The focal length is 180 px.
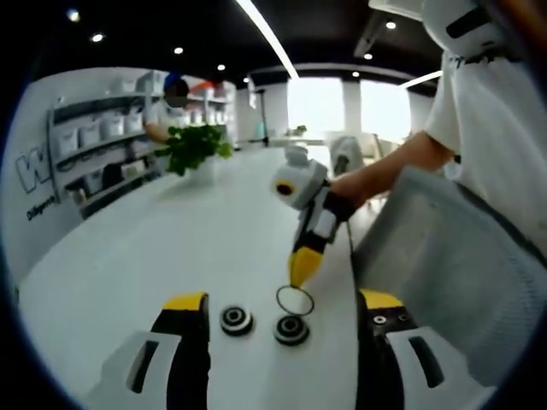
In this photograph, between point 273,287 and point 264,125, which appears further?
point 264,125

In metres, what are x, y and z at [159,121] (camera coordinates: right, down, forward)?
(-0.958, -0.704, 1.102)

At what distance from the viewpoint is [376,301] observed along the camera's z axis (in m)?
0.083

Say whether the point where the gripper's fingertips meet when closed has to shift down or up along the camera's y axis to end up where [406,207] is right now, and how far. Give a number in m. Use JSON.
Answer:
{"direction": "up", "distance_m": 0.062}

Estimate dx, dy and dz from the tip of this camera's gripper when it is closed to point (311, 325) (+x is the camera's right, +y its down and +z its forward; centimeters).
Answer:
(3.8, 9.1, 8.1)

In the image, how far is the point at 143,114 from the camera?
6.155 ft

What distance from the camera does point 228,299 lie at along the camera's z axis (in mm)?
243

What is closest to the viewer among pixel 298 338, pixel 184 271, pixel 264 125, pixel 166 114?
pixel 298 338

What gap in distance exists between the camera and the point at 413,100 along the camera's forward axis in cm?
349.4

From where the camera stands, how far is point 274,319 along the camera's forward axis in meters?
0.210

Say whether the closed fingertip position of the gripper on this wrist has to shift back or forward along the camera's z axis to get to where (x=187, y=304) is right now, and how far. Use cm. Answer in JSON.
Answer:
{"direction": "back", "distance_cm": 3.1}

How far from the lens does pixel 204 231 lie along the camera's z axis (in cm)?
42.4

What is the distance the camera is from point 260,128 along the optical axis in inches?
81.79

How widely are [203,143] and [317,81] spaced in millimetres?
4884

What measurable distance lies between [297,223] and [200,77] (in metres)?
4.298

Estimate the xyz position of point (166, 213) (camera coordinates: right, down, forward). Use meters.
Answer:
(-0.384, 0.015, 0.536)

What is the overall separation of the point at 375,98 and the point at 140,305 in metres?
5.685

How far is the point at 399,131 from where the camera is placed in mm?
3991

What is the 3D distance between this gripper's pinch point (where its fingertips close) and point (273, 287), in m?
0.160

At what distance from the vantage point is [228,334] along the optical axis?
0.187 metres

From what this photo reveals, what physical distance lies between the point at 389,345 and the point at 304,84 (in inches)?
215.15

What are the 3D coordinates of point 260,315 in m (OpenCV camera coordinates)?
(-0.025, 0.144, 0.216)

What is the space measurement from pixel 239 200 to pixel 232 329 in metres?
0.455

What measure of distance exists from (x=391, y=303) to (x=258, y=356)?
0.168m

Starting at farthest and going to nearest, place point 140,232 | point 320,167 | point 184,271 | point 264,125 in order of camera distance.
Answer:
point 264,125, point 140,232, point 184,271, point 320,167

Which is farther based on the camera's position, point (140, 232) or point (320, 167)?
point (140, 232)

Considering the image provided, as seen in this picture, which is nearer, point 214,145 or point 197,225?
point 197,225
